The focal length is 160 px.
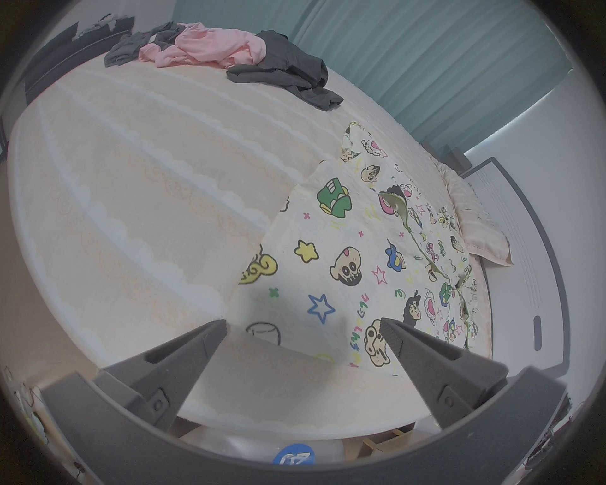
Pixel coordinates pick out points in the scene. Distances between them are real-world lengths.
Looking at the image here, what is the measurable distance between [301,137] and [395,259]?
210mm

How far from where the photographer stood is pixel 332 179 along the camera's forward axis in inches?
7.43

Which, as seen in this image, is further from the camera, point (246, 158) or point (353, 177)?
point (353, 177)

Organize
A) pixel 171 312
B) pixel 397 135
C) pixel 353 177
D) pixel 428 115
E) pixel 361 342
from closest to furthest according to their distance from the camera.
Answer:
pixel 171 312 < pixel 361 342 < pixel 353 177 < pixel 397 135 < pixel 428 115

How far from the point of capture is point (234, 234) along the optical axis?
0.121 m

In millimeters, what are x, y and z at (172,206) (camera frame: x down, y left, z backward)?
(-28, 100, -104)

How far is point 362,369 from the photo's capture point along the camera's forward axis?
0.407 ft

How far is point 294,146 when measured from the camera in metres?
0.195

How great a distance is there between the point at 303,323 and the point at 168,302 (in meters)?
0.095

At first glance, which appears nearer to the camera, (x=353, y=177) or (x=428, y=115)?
(x=353, y=177)

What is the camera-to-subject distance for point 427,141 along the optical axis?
1139 mm

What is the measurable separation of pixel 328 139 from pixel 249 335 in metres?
0.283

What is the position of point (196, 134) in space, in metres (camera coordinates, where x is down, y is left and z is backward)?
(-0.115, 0.113, -0.136)

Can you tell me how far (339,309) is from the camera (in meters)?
0.132

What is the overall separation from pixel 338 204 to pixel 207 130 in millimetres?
171

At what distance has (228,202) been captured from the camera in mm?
128

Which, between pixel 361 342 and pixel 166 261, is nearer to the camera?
pixel 166 261

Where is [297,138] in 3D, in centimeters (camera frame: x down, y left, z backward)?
(-14.4, 0.7, -20.5)

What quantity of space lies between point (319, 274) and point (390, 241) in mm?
124

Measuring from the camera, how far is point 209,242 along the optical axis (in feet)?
0.359

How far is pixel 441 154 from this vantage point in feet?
3.908

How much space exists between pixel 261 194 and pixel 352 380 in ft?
0.619

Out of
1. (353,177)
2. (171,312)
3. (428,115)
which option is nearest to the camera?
(171,312)
